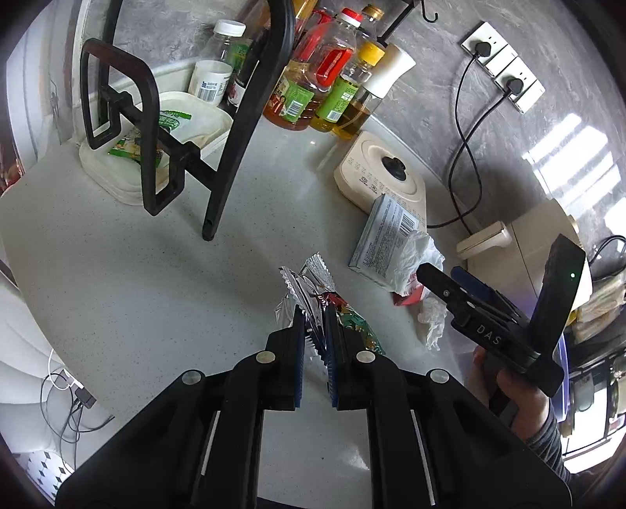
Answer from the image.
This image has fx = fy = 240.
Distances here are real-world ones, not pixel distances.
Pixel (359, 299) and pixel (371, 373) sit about 19 cm from each other.
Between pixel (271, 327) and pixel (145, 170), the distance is 15 cm.
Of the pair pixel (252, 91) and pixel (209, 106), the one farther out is pixel (209, 106).
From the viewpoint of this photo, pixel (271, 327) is 20 cm away.
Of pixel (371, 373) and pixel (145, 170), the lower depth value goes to pixel (371, 373).
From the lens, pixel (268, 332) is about 19 cm away.
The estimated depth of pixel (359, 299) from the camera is 26 cm.
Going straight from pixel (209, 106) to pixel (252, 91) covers 23 cm.
